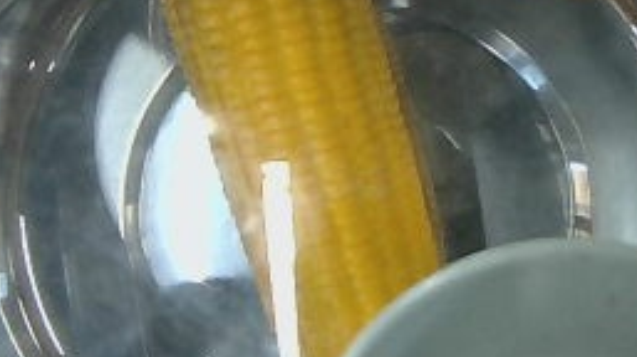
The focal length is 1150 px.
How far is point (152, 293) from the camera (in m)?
0.258
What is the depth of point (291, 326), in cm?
27.4
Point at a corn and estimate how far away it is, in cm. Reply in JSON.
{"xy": [281, 43], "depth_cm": 26.3}
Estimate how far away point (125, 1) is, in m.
0.234
